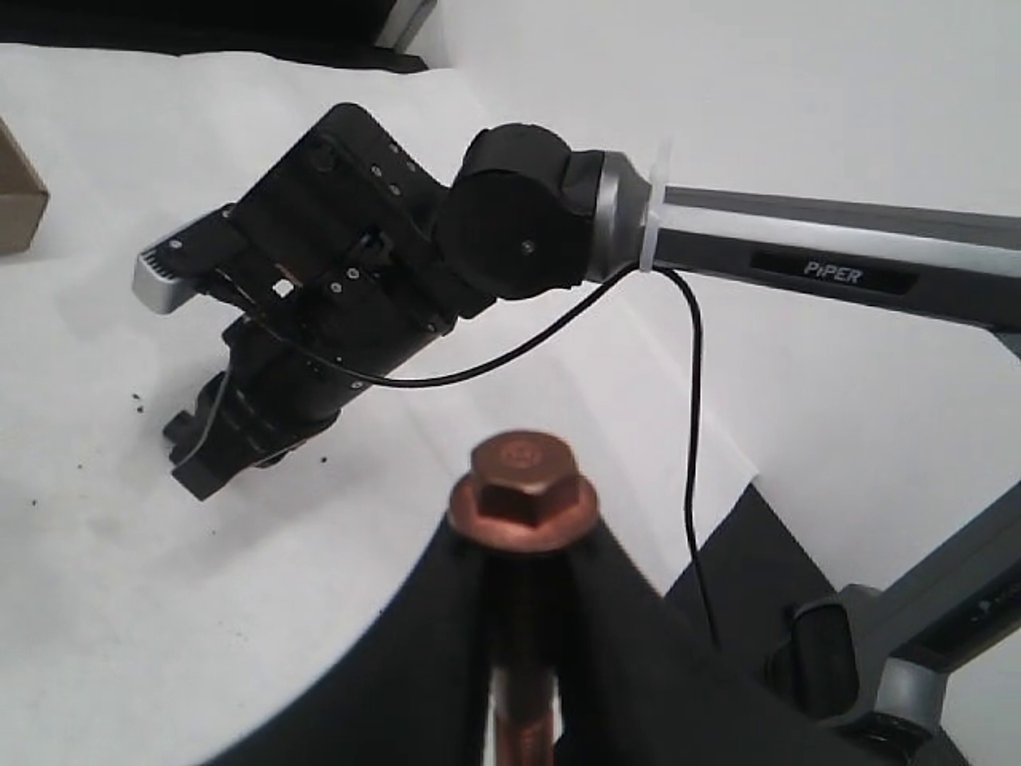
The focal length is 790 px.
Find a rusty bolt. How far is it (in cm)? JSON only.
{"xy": [527, 501], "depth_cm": 9.6}
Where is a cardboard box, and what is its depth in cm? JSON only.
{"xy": [23, 192], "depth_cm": 44.7}
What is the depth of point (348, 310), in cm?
34.0
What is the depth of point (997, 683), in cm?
75.2
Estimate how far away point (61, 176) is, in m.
0.517
